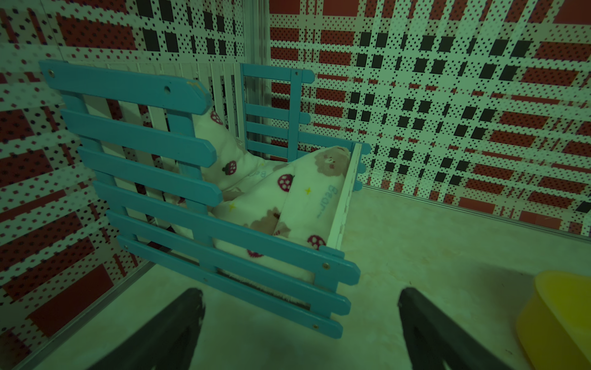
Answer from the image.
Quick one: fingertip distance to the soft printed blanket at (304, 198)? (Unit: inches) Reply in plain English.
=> Distance is 8.1 in.
